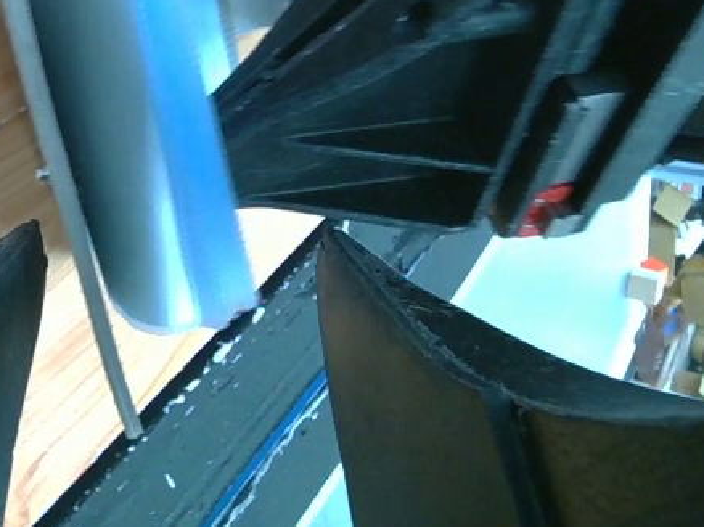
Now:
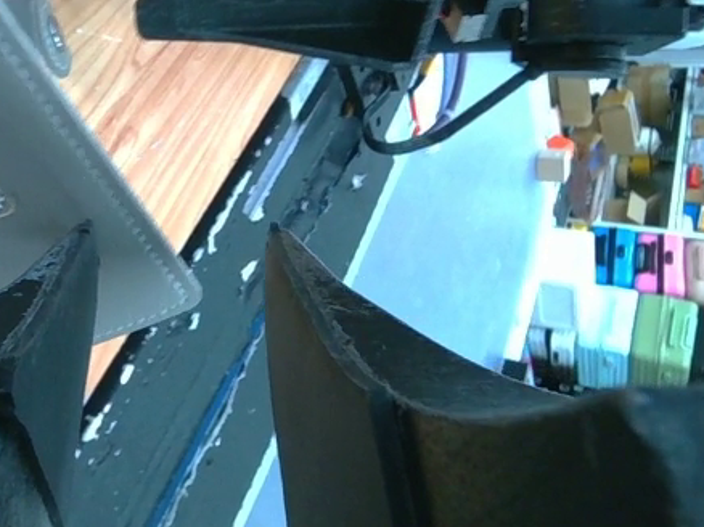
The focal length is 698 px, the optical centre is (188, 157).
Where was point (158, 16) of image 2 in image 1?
moved
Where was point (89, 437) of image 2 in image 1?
[217, 360]
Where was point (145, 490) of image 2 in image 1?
[247, 434]
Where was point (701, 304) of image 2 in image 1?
out of view
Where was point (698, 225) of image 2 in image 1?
out of view
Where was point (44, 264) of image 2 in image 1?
on the gripper
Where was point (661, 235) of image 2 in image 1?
out of view
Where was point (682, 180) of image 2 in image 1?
out of view
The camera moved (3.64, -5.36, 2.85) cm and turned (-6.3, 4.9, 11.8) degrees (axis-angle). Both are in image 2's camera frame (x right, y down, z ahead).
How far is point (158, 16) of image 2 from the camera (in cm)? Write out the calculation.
Same point in image 1: it moved, so can't triangulate
Depth ~ 19.4 cm
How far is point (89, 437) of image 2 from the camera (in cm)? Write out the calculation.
Same point in image 1: (217, 360)
Lens distortion: small
Without the rotation = (217, 360) rotated by (6.3, -4.9, -11.8) degrees = (190, 275)
Shift in y = 275 - 437 = -162 px
Pixels from centre = 275 - 157 = 118 px
Depth = (focal length * move down - pixels from centre * move ahead) / shift = (698 * (-5.36) - 118 * 2.85) / (-162) = (-3741.28 - 336.3) / (-162) = -4077.58 / (-162) = 25.2 cm
